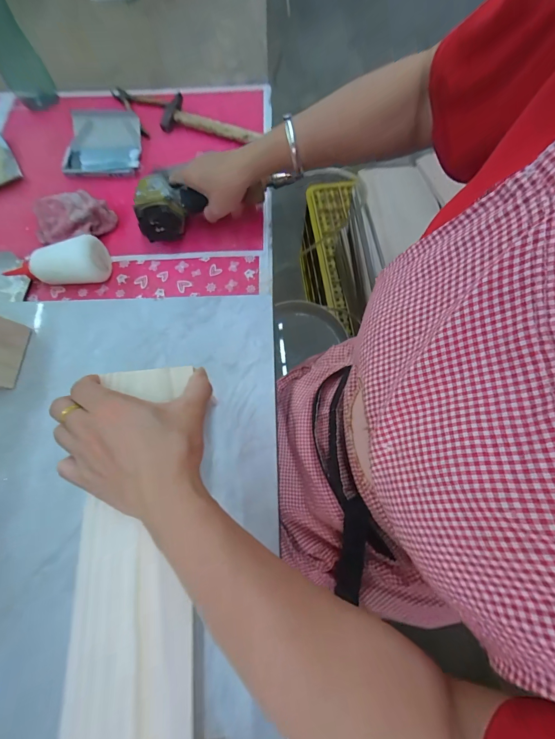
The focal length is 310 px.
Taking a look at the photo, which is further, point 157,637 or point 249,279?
point 249,279

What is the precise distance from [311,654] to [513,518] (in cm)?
12.4

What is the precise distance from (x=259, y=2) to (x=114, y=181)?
32.70 inches

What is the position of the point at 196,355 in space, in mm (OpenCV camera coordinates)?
(-110, -20, 426)

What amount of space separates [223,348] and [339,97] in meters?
0.317

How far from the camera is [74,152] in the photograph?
0.572m

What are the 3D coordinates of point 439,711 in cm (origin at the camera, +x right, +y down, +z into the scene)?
(8.1, 17.2, 15.8)

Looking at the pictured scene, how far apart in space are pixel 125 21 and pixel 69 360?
2.941 ft

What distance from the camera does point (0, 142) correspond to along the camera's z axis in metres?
0.585

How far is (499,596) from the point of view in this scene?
14.1 centimetres

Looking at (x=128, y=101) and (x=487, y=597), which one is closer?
(x=487, y=597)

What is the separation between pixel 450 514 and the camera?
15.7cm

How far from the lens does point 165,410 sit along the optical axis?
0.247 meters

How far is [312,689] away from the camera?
15.5 cm

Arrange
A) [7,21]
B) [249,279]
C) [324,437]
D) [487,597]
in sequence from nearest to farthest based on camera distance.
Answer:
1. [487,597]
2. [324,437]
3. [249,279]
4. [7,21]

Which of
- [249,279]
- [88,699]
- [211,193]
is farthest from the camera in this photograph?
[249,279]

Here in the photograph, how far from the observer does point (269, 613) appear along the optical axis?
0.177 meters

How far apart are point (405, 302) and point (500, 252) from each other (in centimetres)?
5.8

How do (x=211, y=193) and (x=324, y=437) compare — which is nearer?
(x=324, y=437)

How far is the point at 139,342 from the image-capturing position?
44.0 centimetres

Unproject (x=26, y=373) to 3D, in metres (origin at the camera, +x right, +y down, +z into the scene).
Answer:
(-0.334, 0.006, 0.419)

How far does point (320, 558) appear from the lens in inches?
14.52

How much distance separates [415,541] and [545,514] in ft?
0.232
